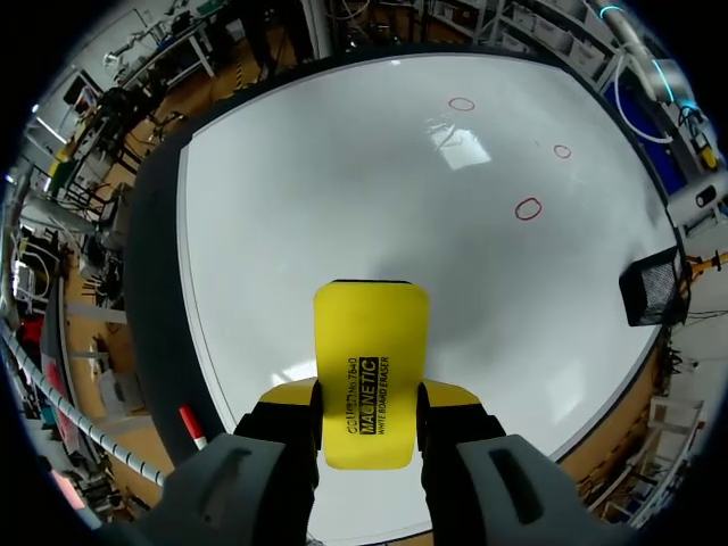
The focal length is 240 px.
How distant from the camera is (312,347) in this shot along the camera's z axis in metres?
0.18

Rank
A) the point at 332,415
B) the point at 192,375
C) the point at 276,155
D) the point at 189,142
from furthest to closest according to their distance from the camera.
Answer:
the point at 189,142
the point at 276,155
the point at 192,375
the point at 332,415

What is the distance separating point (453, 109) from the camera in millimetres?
228

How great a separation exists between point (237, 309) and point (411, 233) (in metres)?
0.17

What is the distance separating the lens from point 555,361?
168 mm

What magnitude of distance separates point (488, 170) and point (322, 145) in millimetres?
176

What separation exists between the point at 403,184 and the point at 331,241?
0.275 ft

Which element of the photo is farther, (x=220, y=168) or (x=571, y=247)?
(x=220, y=168)

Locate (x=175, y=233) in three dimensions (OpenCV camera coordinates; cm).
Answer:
(-23.2, -5.4, 21.4)

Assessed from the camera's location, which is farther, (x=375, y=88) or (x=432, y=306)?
(x=375, y=88)

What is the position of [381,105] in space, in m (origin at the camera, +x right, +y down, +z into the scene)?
(0.014, -0.207, 0.232)

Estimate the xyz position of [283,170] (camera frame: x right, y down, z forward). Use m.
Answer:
(-0.089, -0.112, 0.218)

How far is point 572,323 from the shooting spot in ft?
0.57

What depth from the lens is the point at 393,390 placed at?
0.09 m

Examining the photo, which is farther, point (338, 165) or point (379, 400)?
point (338, 165)

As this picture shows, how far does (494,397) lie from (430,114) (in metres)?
0.30

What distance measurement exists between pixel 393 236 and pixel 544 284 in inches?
5.97

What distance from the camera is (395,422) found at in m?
0.09

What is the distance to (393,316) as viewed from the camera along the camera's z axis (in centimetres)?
9.6

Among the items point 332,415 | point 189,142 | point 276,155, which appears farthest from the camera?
point 189,142

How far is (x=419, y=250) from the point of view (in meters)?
0.19

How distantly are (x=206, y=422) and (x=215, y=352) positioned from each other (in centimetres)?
8.6

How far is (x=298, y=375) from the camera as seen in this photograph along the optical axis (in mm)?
178
